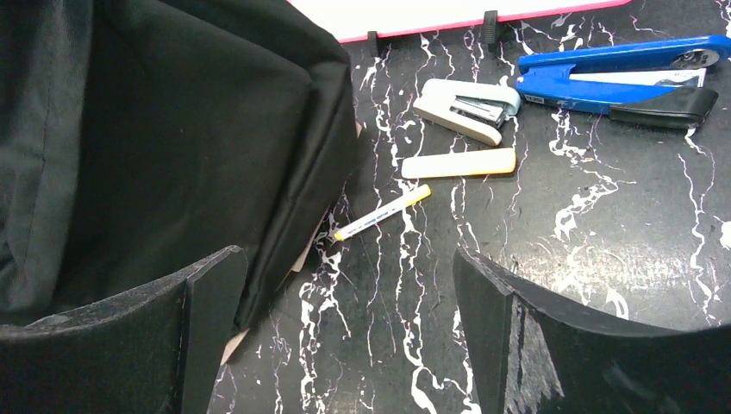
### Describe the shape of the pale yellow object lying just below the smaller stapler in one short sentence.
It is an elongated rectangular bar with rounded corners.

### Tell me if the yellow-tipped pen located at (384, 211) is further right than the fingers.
Yes

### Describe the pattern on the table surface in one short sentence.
The dark surface has white, marble-like veins running across it.

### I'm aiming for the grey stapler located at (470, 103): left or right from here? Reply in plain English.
To reach the grey stapler located at (470, 103), the hand has to go right.

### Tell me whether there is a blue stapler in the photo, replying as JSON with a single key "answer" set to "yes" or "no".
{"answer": "yes"}

